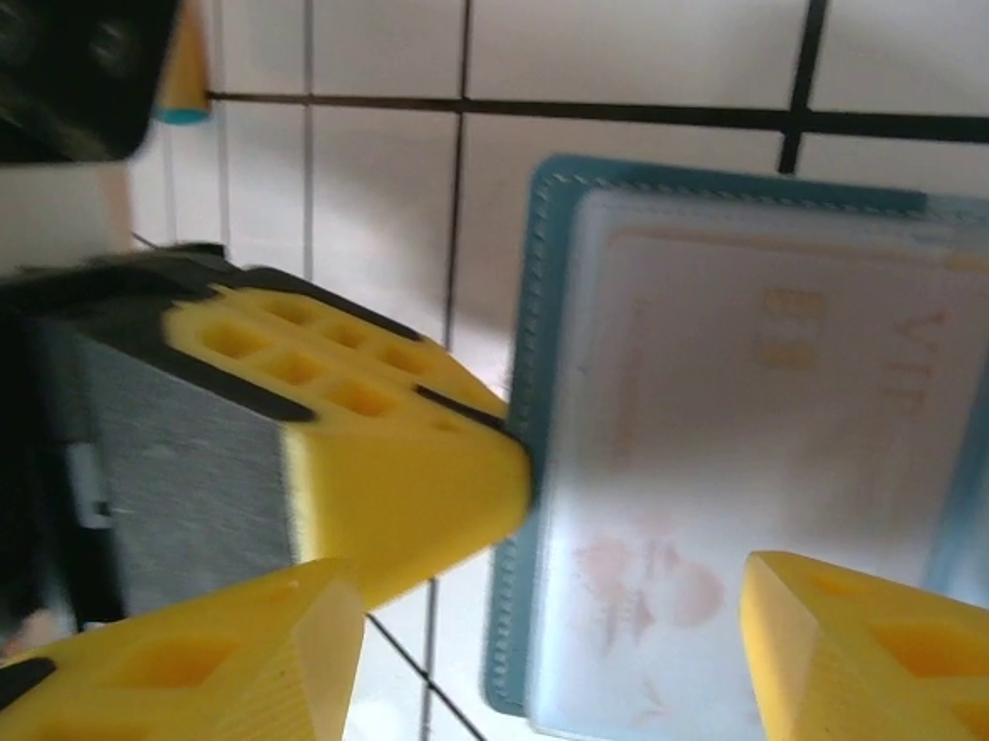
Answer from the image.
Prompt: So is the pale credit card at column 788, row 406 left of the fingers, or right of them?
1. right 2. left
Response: 1. right

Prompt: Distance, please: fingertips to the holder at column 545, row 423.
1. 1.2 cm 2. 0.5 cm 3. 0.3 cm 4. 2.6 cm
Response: 4. 2.6 cm

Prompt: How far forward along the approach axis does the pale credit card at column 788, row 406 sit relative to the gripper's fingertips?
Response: 1.5 cm

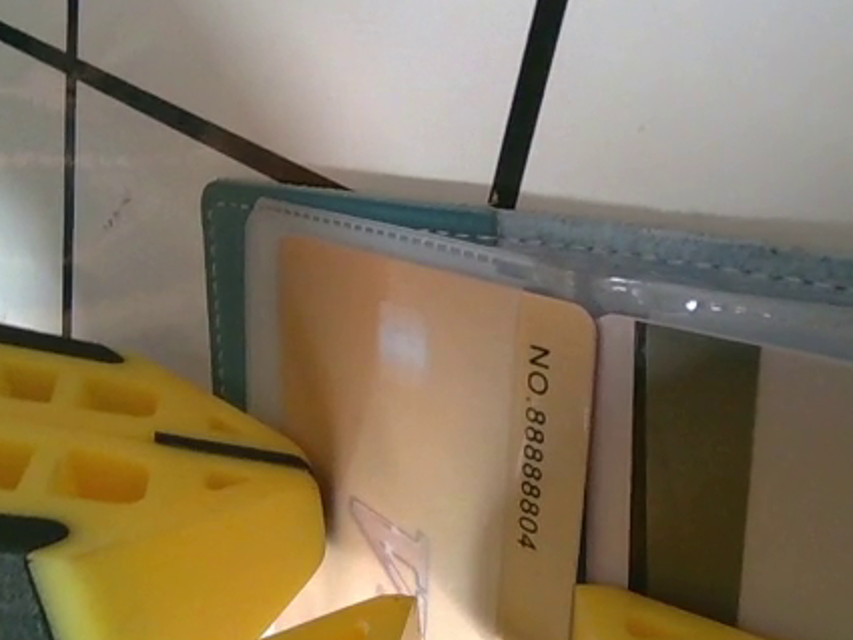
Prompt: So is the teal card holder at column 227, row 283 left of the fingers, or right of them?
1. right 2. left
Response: 2. left

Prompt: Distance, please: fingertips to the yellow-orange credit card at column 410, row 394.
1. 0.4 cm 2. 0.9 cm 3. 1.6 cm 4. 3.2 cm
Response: 4. 3.2 cm

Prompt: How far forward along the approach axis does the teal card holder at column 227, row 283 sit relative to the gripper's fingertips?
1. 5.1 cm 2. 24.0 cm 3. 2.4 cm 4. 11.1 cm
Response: 1. 5.1 cm

